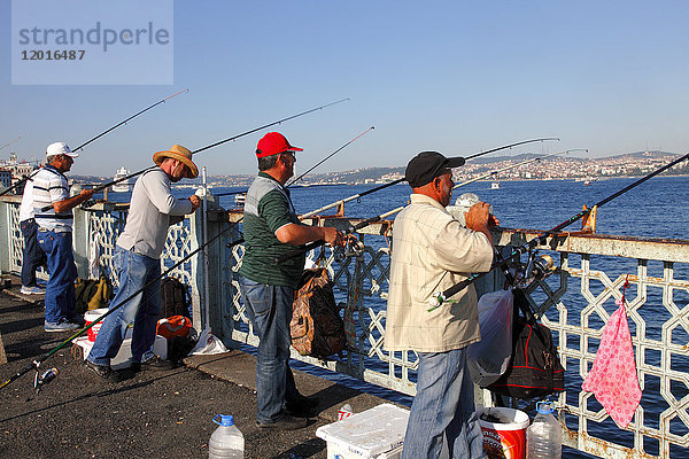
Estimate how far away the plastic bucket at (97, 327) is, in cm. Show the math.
Edge pixels: (104, 308), (91, 342)
Physical size ≈ 33.9 cm
Size in pixels = √((104 - 91)² + (342 - 308)²) = 36 px
Focal length ≈ 620 px
Distance = focal length · physical size / size in pixels = 620 · 33.9 / 36 = 583.8 cm
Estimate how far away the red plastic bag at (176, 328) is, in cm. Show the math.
Edge pixels: (156, 330), (192, 326)
Physical size ≈ 31.9 cm
Size in pixels = √((192 - 156)² + (330 - 326)²) = 36 px
Distance = focal length · physical size / size in pixels = 620 · 31.9 / 36 = 549.4 cm
